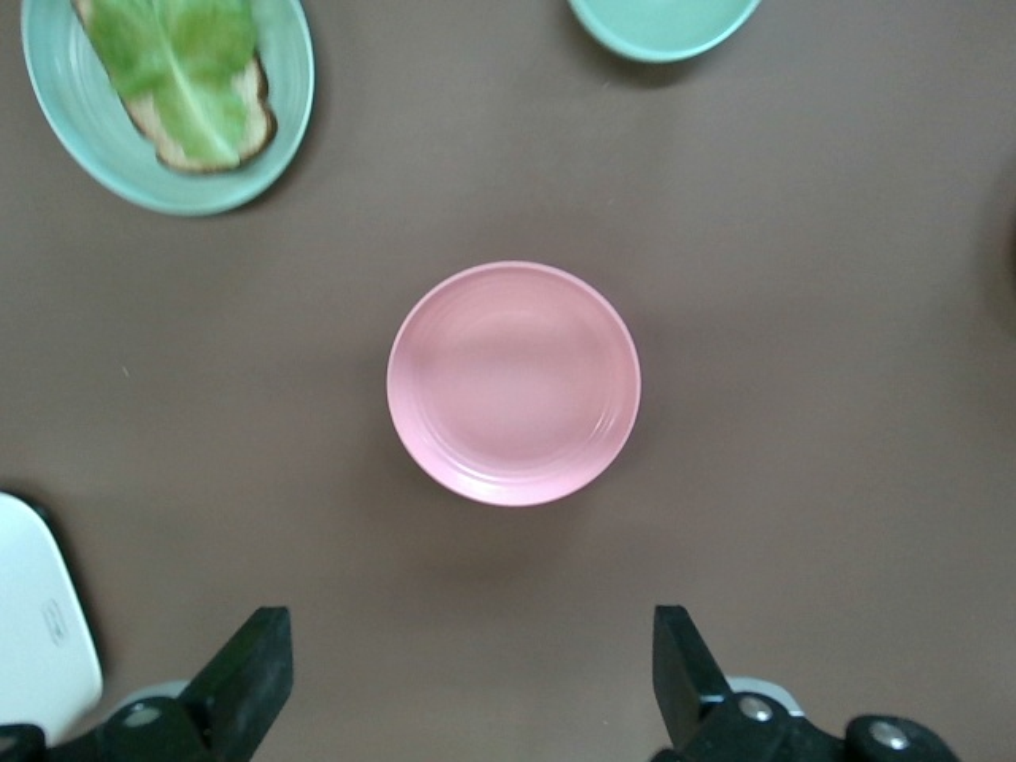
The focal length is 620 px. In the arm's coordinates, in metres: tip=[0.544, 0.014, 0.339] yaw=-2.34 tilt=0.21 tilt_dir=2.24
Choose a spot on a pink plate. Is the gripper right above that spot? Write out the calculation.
Pink plate: at (516, 384)
Where the gripper would land: (510, 341)
Offset right in the image ≈ 0.004 m
Offset up in the image ≈ -0.037 m
Image right, in the arm's axes = (cos(yaw), sin(yaw)) = (cos(-2.34), sin(-2.34)) = (-0.696, -0.718)
Image up, in the arm's axes = (-sin(yaw), cos(yaw)) = (0.718, -0.696)
Move = offset right * image right + offset up * image up = 0.004 * (-0.696, -0.718) + (-0.037) * (0.718, -0.696) = (-0.029, 0.023) m
New position = tip + move = (0.544, 0.014) + (-0.029, 0.023) = (0.515, 0.037) m
Distance to move = sqrt((-0.029)^2 + 0.023^2) = 0.037 m
Lined up (within 0.02 m)? 0.037 >= 0.02, so no
